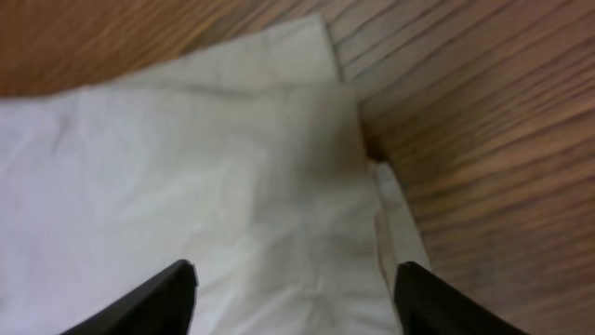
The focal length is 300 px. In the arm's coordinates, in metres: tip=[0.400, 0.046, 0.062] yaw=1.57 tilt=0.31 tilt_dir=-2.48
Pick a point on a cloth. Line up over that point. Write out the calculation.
Cloth: pixel (205, 186)
Going straight down, the gripper lands at: (320, 207)
Offset right in the image ≈ -0.068 m
Offset up in the image ≈ 0.007 m
Image right, in the arm's axes = (cos(yaw), sin(yaw)) = (cos(1.57), sin(1.57)) = (0.001, 1.000)
Image up, in the arm's axes = (-sin(yaw), cos(yaw)) = (-1.000, 0.001)
Move = offset right * image right + offset up * image up = -0.068 * (0.001, 1.000) + 0.007 * (-1.000, 0.001) = (-0.007, -0.068) m
Goal = tip + move = (0.400, 0.046) + (-0.007, -0.068) = (0.393, -0.022) m
Distance to move = sqrt((-0.007)^2 + (-0.068)^2) = 0.068 m
Lined up before moving (within 0.02 m)? 0.068 >= 0.02, so no
